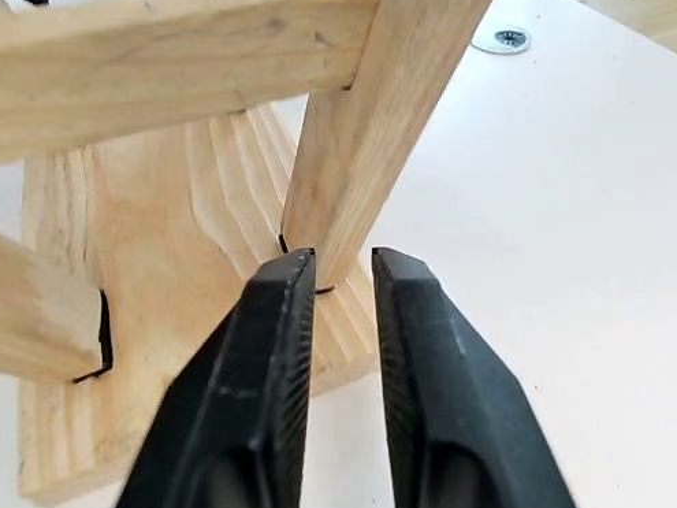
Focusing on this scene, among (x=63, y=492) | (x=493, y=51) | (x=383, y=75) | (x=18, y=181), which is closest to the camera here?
(x=383, y=75)

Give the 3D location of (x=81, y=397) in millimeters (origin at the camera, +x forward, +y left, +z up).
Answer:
(155, 96, -53)

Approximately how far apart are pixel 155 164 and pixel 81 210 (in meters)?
0.045

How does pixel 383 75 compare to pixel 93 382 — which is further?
pixel 93 382

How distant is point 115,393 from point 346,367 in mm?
87

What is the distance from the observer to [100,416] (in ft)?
0.498

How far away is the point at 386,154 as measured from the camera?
105 millimetres

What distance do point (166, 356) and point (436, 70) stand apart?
141mm

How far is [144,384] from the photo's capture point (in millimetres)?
158

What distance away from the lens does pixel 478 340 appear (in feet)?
0.220

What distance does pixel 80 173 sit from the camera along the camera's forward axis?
22.6 cm

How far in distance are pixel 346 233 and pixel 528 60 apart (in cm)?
31.3

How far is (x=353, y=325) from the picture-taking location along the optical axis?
6.45 inches

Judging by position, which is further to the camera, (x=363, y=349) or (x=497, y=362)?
(x=363, y=349)

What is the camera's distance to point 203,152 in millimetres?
238

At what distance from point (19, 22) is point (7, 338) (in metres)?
0.094

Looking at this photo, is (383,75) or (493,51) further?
(493,51)

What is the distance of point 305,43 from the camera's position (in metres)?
0.080

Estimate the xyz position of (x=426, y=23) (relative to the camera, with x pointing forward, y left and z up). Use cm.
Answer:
(7.6, -1.6, 4.2)

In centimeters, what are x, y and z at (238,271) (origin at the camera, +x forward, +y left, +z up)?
(18.5, 4.5, -0.8)

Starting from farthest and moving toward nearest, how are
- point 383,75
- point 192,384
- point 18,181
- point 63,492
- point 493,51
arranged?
point 493,51, point 18,181, point 63,492, point 383,75, point 192,384

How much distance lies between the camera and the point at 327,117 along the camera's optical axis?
0.113 meters

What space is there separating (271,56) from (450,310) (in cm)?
5.8
